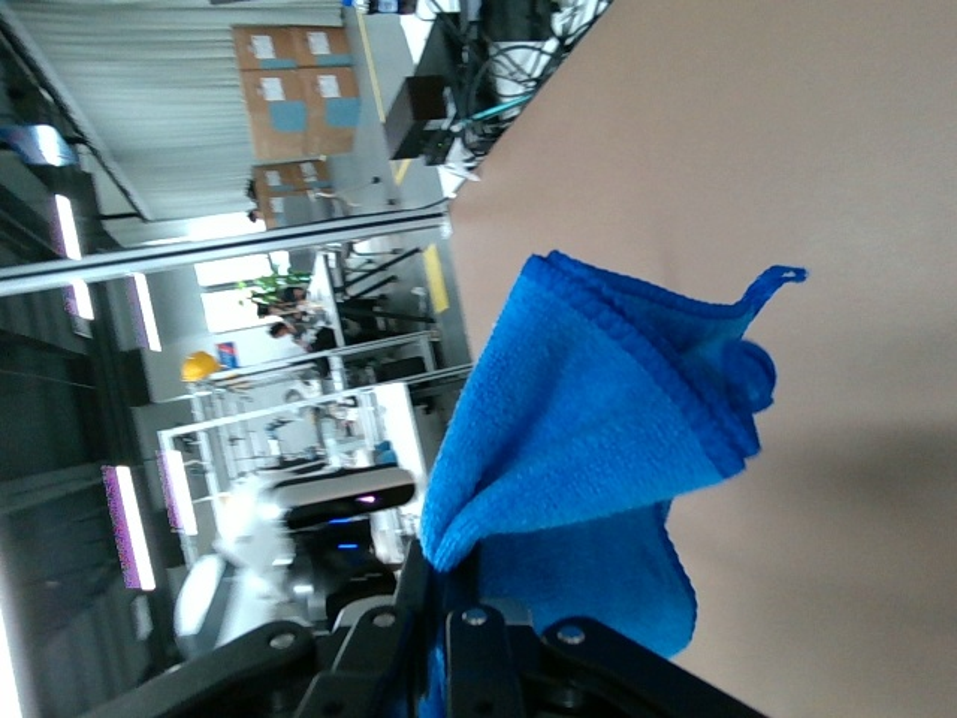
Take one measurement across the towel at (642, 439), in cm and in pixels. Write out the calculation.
True size ≈ 7.4 cm
Edges: (470, 377), (737, 473)
Size in pixels = √((737 − 470)² + (473 − 377)²) = 284 px
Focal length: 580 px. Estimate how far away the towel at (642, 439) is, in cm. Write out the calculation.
Depth = focal length × true size ÷ size in pixels = 580 × 7.4 ÷ 284 = 15.1 cm
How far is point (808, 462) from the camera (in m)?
0.528
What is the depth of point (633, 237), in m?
0.707
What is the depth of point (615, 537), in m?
0.165
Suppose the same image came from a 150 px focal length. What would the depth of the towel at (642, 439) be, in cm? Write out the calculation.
Depth = focal length × true size ÷ size in pixels = 150 × 7.4 ÷ 284 = 3.9 cm
